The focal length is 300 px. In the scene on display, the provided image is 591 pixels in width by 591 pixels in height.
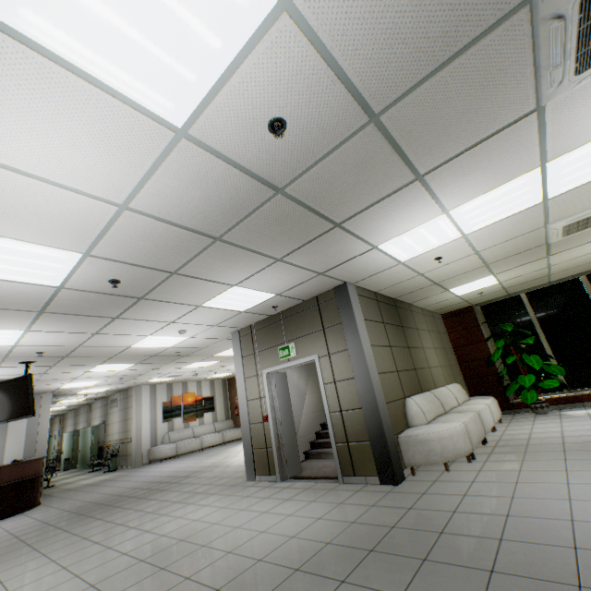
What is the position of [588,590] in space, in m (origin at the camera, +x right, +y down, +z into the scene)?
(1.83, 1.85, 1.85)

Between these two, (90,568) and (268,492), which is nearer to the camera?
(90,568)

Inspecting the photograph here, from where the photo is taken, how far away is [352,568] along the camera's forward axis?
8.32 ft

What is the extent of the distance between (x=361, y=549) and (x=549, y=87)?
419cm

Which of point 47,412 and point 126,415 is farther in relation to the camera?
point 126,415

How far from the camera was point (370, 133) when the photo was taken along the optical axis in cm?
235

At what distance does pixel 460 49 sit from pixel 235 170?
5.68 feet

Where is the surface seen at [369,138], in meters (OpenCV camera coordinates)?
(0.60, -1.27, 2.40)

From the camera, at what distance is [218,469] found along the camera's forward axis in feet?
27.3

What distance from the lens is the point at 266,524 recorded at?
3.81 m

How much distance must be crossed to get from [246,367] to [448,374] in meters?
5.66

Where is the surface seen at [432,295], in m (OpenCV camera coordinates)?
(3.46, -0.01, 7.45)

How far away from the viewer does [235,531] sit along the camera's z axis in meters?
3.79

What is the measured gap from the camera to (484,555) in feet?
7.80

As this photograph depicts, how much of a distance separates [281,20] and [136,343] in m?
6.90

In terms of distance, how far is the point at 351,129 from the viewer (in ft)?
7.50

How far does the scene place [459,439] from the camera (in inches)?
186

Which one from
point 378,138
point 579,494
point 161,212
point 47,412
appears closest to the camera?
point 378,138

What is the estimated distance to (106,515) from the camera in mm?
5688

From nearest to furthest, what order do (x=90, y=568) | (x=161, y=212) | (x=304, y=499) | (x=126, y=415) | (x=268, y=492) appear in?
(x=161, y=212)
(x=90, y=568)
(x=304, y=499)
(x=268, y=492)
(x=126, y=415)

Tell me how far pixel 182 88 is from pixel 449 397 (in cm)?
762

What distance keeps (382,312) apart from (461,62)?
482 centimetres

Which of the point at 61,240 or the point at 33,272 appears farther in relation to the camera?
the point at 33,272
